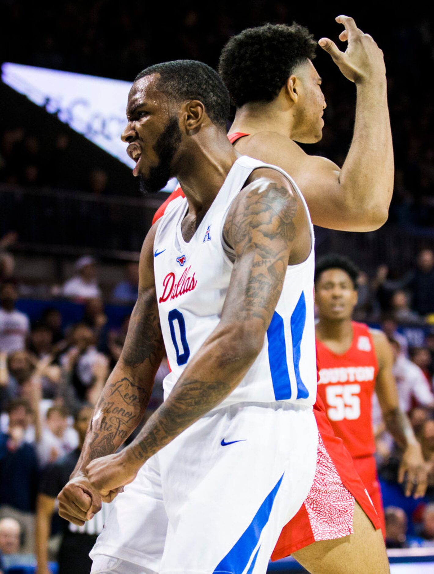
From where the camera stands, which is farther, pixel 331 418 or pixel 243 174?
pixel 331 418

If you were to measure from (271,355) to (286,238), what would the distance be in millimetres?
310

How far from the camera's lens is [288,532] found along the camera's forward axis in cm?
228

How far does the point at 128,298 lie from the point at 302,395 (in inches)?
302

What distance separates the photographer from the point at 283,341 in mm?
2039

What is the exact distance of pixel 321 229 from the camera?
12.1 meters

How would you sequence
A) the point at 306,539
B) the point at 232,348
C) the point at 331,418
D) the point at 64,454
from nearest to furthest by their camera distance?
the point at 232,348 < the point at 306,539 < the point at 331,418 < the point at 64,454

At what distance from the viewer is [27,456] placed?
5922mm

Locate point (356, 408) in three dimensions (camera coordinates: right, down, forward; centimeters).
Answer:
(77, 67, 428)

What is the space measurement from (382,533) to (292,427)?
72 cm

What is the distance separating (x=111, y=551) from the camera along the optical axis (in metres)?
2.17

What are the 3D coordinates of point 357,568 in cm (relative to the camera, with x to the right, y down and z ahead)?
(42, 84, 232)

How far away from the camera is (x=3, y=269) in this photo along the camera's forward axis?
8.62m

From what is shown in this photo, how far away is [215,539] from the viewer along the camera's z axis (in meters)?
1.88

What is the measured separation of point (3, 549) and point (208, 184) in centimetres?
402

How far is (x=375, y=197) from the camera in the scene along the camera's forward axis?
2281 mm

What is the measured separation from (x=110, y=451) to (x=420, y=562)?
9.67 feet

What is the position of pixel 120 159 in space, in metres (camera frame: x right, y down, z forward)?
(-1.56, -2.06, 12.58)

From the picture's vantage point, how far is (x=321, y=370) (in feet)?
14.5

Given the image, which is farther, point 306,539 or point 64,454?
point 64,454

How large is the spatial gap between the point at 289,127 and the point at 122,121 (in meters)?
10.4

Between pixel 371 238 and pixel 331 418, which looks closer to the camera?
pixel 331 418

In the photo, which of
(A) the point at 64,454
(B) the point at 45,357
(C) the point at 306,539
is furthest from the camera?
(B) the point at 45,357
